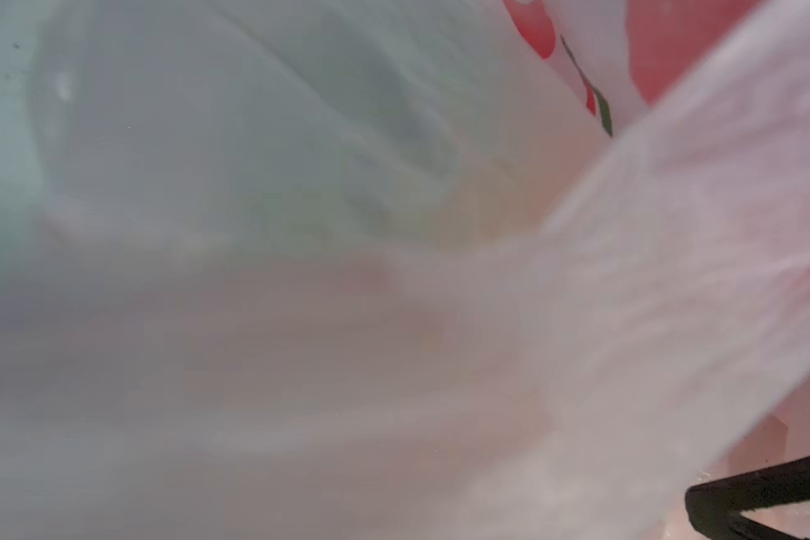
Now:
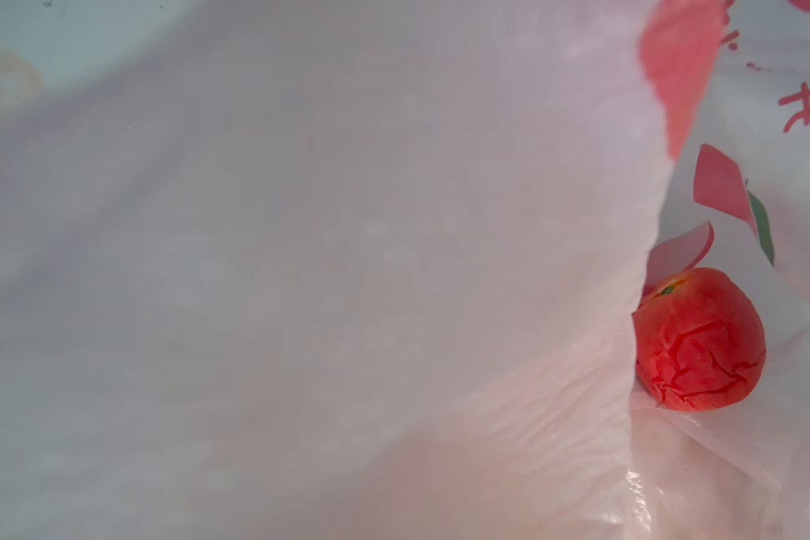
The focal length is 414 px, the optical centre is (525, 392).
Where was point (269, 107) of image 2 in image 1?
out of view
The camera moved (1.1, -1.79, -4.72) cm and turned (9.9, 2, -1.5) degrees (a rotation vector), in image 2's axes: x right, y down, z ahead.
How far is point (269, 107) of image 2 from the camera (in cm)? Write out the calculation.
Same point in image 1: out of view, so can't triangulate
Depth ≈ 18.5 cm
